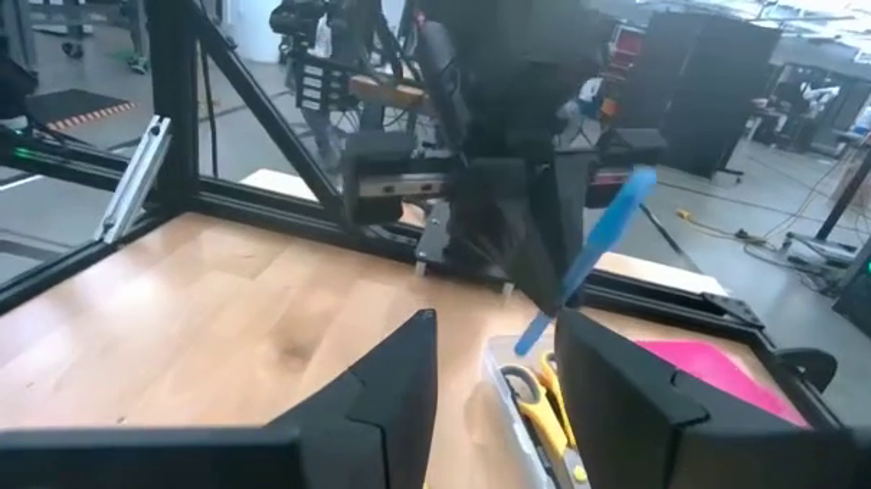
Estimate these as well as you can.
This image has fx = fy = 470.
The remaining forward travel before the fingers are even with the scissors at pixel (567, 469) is 15.8 cm.
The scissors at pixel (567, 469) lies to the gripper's right.
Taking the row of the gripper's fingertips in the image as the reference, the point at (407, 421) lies below it.
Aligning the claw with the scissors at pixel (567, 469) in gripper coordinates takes 6.6 cm right and 20.1 cm down.
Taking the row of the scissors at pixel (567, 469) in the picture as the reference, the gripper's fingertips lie above it.
